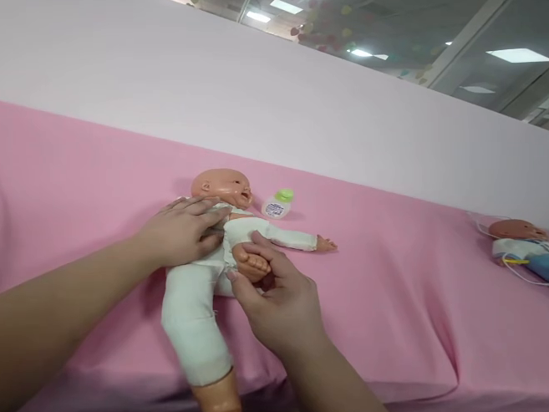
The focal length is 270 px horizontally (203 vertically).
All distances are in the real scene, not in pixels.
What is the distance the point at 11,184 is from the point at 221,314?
1.472 ft

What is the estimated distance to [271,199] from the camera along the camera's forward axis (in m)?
0.612

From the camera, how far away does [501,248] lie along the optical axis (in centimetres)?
107.2

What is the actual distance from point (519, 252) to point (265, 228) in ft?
3.461

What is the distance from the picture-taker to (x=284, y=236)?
537mm

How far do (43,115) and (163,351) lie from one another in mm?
843

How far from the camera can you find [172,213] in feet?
1.205

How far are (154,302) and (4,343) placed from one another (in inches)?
6.02

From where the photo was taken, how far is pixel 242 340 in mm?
356

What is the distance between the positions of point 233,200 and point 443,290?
1.614 feet

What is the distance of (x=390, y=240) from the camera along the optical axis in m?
0.767

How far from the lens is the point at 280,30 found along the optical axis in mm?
4742

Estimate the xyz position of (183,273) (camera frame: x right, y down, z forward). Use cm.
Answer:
(-11.4, 11.0, 33.6)

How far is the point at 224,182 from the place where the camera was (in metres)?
0.501

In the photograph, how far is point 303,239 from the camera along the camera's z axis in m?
0.555

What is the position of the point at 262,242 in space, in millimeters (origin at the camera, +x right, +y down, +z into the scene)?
(-19, 59, 352)

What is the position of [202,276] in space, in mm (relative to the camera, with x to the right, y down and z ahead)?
(-92, 115, 341)

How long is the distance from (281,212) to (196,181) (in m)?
0.219
